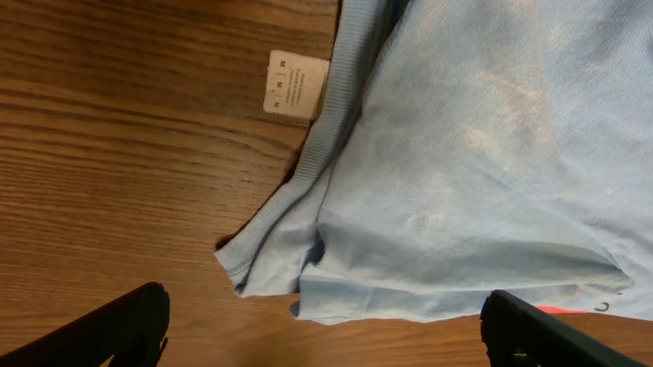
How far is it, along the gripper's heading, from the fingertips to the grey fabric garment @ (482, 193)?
Estimated 9.2 cm.

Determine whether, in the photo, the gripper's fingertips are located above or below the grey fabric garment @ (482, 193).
The gripper's fingertips appear below the grey fabric garment @ (482, 193) in the photo.

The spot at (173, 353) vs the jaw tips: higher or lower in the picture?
In the picture, the spot at (173, 353) appears lower than the jaw tips.

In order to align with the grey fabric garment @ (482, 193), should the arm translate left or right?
Pretty sure it's right.

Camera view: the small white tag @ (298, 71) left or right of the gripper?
Left, that's it.

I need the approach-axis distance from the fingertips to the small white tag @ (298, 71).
About 7.2 cm along the axis.

